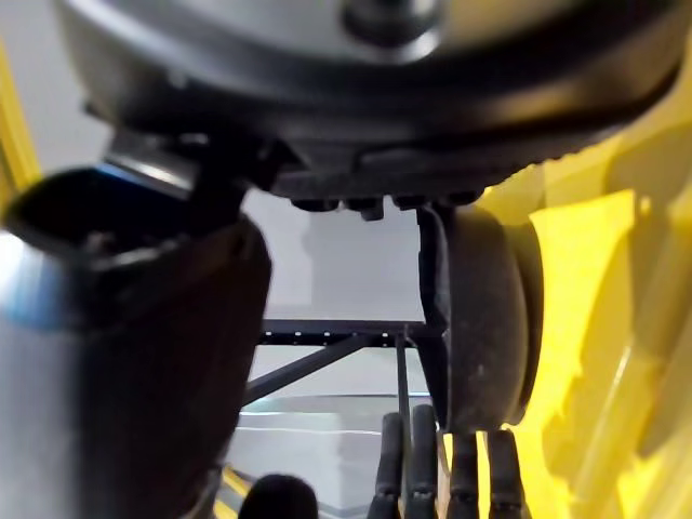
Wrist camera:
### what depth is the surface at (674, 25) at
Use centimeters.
4.4

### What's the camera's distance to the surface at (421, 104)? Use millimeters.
46

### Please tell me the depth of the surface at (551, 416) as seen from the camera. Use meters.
0.154

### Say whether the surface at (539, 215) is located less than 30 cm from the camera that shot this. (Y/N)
Y

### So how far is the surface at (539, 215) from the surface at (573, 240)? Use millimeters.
32

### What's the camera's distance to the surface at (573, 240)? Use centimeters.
13.9

